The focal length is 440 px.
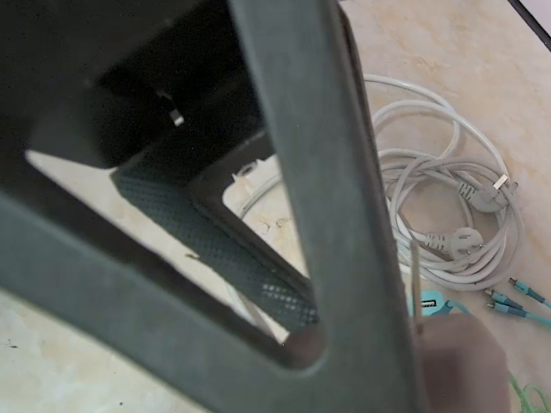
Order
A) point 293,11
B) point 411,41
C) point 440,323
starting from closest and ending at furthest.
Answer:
point 293,11
point 440,323
point 411,41

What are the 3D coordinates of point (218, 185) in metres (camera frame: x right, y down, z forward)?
(-0.012, -0.004, 0.118)

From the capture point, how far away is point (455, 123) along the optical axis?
0.48m

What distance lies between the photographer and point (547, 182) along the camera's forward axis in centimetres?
45.4

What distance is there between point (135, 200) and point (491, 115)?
505 mm

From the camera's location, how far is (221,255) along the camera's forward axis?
109mm

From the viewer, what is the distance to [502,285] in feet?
1.28

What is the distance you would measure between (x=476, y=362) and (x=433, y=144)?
18.06 inches

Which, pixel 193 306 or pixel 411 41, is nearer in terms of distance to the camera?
pixel 193 306

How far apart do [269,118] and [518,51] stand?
0.66 metres

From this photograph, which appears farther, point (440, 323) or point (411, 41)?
point (411, 41)

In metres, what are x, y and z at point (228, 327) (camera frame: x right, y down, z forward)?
(-0.005, 0.014, 0.055)

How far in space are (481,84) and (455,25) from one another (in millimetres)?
112

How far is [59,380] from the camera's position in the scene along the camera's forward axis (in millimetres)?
375

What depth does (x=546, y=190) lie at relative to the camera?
0.45 metres

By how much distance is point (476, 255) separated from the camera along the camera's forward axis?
369 millimetres

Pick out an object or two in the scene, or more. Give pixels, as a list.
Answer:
- white cable coil (444, 204)

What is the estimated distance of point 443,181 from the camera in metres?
0.44
